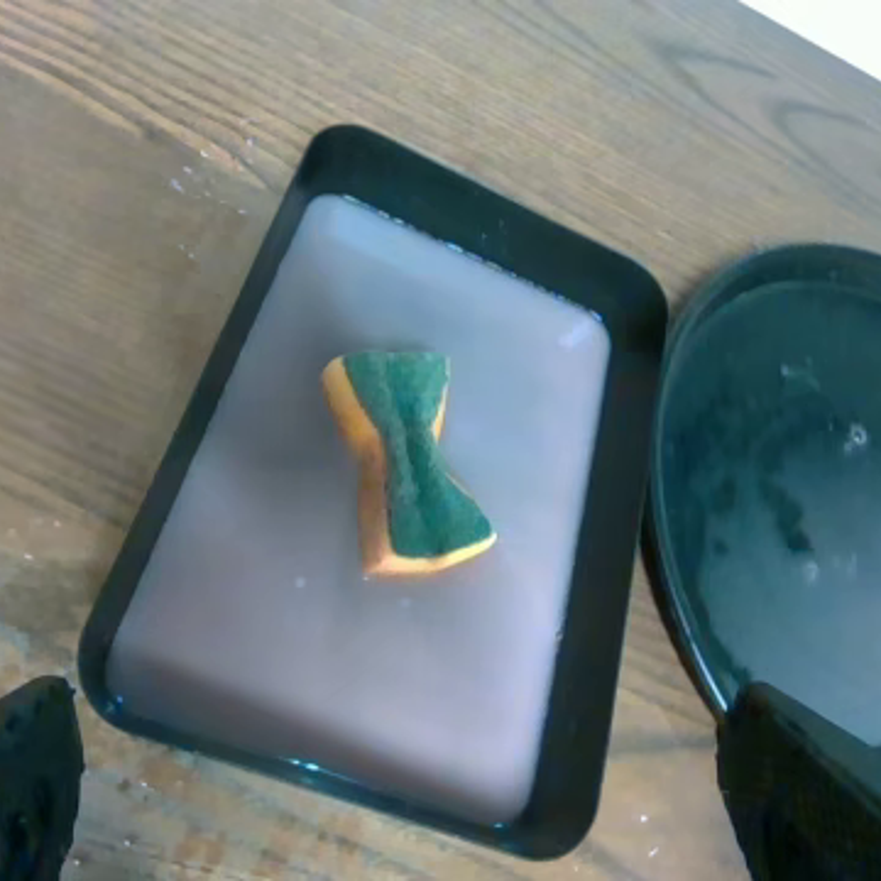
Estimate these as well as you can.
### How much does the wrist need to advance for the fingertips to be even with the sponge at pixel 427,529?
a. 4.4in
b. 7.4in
b

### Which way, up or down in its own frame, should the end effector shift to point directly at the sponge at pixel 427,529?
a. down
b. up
a

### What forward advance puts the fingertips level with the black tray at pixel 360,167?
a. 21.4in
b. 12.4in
b

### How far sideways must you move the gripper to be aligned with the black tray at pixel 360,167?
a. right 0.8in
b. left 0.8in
b

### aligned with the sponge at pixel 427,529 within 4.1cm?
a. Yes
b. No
b

